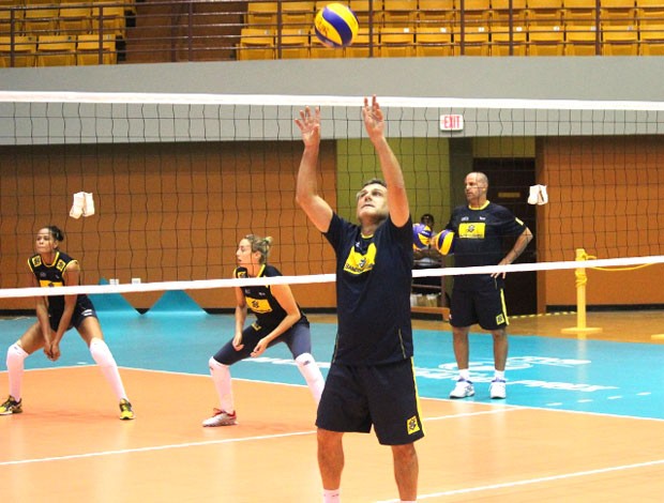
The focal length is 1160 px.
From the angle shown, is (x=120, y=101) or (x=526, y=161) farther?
(x=526, y=161)

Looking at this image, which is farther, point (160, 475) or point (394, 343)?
point (160, 475)

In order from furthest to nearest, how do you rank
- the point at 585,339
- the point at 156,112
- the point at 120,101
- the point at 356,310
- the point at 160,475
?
the point at 156,112, the point at 585,339, the point at 120,101, the point at 160,475, the point at 356,310

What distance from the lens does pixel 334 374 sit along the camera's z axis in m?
5.38

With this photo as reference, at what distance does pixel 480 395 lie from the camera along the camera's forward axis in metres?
10.3

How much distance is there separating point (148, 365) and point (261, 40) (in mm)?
7047

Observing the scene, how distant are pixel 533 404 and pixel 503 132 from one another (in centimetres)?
849

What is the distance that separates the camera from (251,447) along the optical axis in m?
8.00

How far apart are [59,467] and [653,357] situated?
7.40 meters

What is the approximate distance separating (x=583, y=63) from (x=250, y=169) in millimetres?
5606

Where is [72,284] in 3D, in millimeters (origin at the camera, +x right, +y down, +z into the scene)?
(-2087, 263, 9297)

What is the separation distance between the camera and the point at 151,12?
20516mm

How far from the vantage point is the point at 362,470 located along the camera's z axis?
7.18 metres

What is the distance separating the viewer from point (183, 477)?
7012 millimetres

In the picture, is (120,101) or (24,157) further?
(24,157)

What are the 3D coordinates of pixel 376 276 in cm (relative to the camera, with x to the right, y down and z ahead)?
(21, 12, 534)

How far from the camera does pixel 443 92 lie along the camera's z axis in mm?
17281

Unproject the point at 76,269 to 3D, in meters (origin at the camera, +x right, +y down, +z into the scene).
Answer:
(-2.06, 0.14, 9.34)

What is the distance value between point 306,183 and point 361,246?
40 cm

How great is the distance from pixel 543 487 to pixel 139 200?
14.0 m

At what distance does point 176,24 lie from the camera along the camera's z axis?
787 inches

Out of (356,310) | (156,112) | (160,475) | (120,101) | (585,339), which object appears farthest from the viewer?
(156,112)

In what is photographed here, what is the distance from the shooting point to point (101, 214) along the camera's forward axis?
19.6 m
